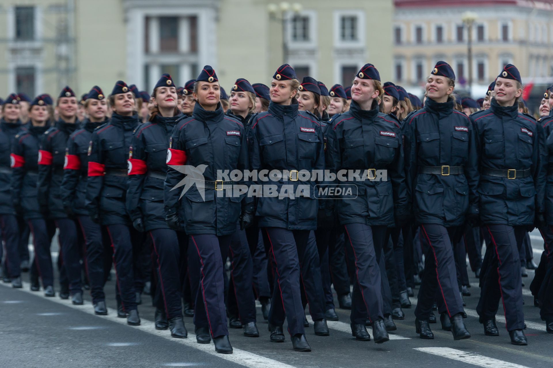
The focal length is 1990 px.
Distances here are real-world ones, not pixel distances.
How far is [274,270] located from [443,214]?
2114 millimetres

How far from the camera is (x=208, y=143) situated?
1628 centimetres

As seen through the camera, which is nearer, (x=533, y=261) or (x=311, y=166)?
(x=311, y=166)

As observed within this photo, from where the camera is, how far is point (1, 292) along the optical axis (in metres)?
23.7

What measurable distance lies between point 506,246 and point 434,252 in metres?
0.60

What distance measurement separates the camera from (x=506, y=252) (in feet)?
54.4

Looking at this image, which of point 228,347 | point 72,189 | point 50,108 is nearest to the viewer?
point 228,347

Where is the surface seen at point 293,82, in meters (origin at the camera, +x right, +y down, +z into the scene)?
(0.14, -0.86, 16.83)

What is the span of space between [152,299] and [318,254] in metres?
3.85

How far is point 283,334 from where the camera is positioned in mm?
16906

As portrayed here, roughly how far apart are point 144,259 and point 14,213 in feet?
8.87

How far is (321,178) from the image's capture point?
1673 centimetres

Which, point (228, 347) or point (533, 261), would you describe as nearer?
point (228, 347)

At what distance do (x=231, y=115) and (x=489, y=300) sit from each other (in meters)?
2.74

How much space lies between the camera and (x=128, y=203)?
18125mm

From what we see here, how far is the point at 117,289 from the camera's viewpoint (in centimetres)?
1984

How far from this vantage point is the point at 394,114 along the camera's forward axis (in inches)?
879

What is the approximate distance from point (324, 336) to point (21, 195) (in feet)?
25.9

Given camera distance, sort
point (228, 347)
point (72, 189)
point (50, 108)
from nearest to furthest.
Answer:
1. point (228, 347)
2. point (72, 189)
3. point (50, 108)

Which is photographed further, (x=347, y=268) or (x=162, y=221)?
(x=347, y=268)

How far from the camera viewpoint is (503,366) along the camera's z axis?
14633 millimetres

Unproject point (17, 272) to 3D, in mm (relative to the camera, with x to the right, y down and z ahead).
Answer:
(-3221, 1096, 24781)

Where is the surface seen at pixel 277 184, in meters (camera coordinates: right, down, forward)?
(0.01, 0.00, 16.45)
